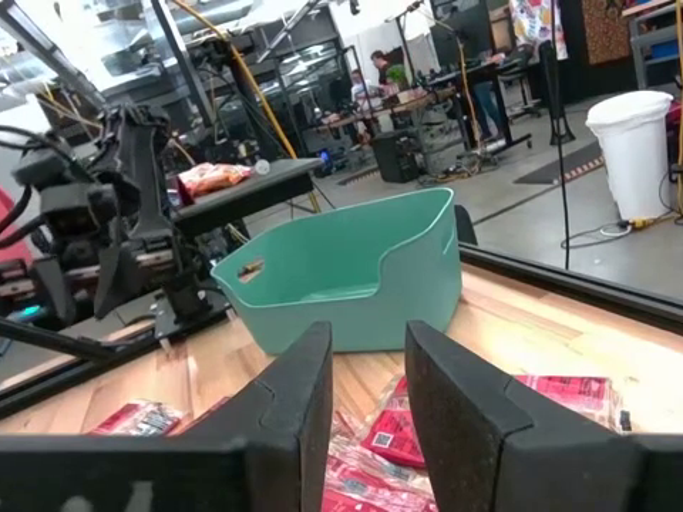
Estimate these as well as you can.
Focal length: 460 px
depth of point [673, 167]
215.5cm.
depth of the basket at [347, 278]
67.6cm.
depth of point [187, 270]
71.3cm.
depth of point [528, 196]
324.5cm.
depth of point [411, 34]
440.5cm.
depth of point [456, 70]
384.3cm.
